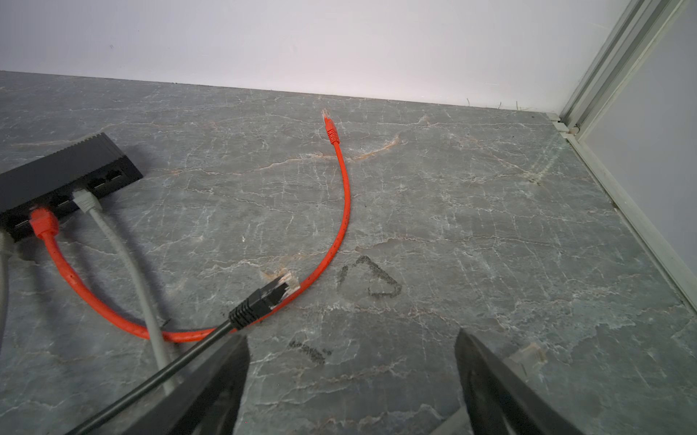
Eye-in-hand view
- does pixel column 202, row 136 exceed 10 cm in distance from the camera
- yes
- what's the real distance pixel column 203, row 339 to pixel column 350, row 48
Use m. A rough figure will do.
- around 0.39 m
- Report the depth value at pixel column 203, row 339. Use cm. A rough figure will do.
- around 15 cm
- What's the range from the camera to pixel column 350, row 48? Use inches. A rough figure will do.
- around 15 in
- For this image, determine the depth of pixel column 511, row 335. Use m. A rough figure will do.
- around 0.17 m
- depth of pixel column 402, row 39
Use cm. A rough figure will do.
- around 36 cm
